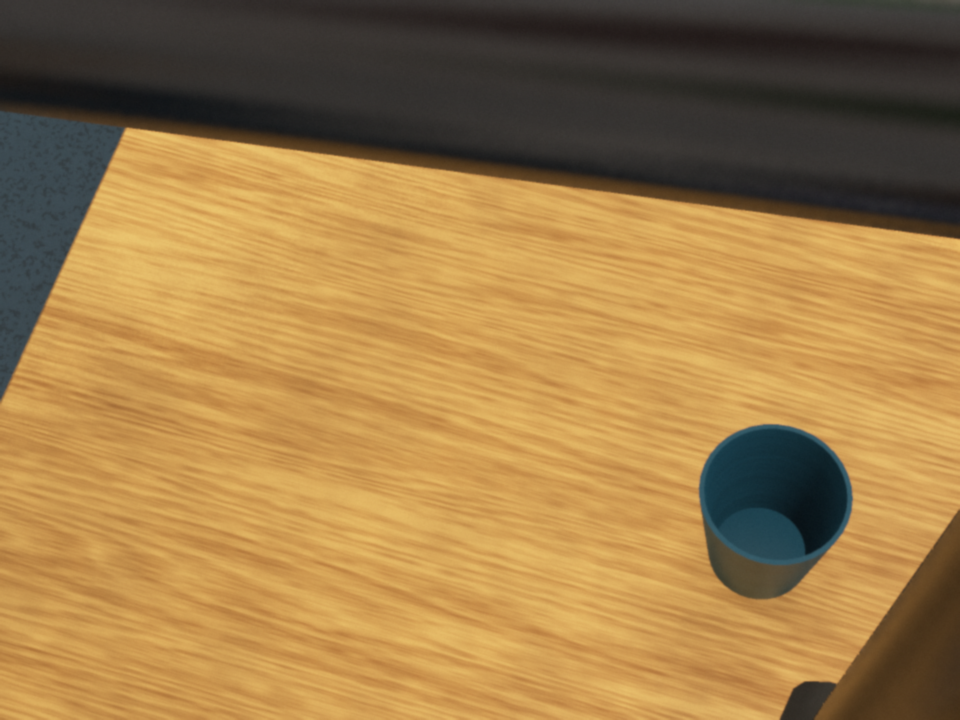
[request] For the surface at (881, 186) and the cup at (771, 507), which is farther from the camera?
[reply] The cup at (771, 507).
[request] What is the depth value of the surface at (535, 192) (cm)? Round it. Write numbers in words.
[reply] One hundred thirty-nine centimetres.
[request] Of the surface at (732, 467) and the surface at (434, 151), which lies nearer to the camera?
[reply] The surface at (434, 151).
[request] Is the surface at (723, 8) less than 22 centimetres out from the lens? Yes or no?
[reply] No.
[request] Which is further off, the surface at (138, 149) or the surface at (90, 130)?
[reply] The surface at (90, 130).
